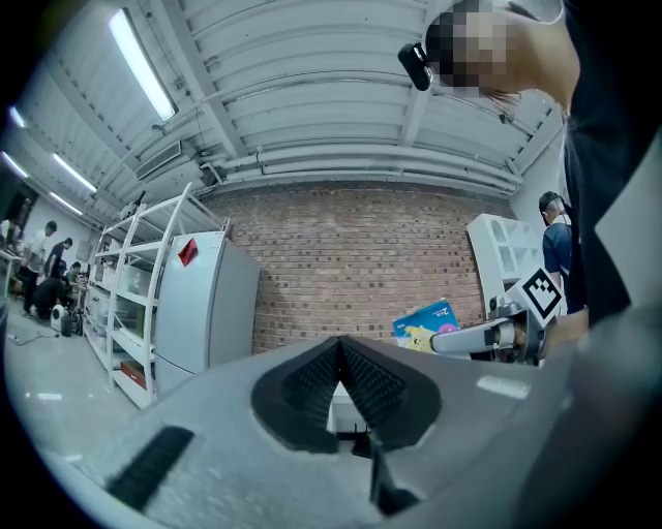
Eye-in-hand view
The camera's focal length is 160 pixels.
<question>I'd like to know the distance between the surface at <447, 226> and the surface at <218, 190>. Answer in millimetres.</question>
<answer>2919 mm</answer>
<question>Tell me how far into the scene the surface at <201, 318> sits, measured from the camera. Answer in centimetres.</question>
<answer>65.3 cm</answer>
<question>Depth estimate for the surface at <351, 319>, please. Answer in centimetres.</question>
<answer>120.5 cm</answer>
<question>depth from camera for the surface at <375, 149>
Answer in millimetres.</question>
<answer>1255 mm</answer>
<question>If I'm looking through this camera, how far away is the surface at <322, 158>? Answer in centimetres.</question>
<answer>145.3 cm</answer>
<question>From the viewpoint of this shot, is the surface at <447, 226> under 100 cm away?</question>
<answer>no</answer>
